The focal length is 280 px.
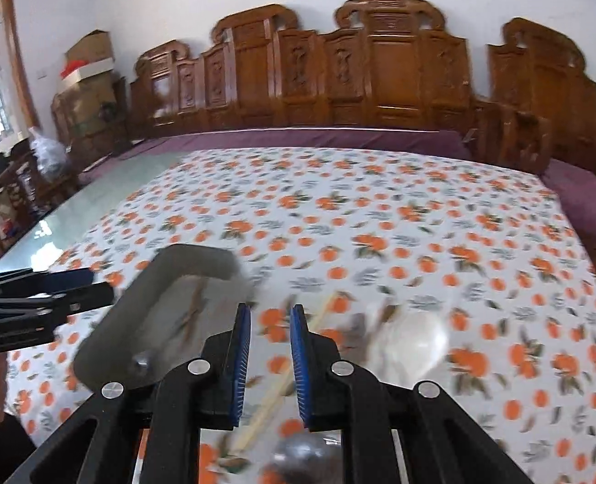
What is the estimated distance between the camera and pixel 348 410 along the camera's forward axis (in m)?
0.06

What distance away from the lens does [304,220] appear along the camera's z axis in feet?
1.46

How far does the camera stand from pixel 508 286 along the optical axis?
0.28 metres

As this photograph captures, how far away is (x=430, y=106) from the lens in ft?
3.44

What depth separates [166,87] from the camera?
1.49 m

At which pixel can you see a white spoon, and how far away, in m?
(417, 339), 0.238 m

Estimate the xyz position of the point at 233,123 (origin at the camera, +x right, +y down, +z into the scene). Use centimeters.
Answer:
(-34.3, -65.6, 143.6)

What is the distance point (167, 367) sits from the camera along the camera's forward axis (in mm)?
252

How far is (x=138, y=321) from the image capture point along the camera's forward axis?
294 millimetres

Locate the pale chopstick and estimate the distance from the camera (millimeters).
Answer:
[271, 401], 222 millimeters

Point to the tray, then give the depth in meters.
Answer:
(111, 339), 0.249 meters

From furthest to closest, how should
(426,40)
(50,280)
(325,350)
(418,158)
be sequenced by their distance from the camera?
(426,40)
(418,158)
(50,280)
(325,350)

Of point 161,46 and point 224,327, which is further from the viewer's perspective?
point 161,46

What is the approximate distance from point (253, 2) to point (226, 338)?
65.20 inches

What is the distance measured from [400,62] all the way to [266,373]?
1.30 meters

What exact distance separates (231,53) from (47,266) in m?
1.38

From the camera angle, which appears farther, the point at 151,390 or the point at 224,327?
the point at 224,327

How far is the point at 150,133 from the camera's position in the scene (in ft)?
5.54

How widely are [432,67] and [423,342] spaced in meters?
1.24

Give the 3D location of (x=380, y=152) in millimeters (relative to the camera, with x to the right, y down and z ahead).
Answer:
(201, -214, 640)

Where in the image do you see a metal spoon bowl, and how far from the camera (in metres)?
(303, 460), 0.176 metres
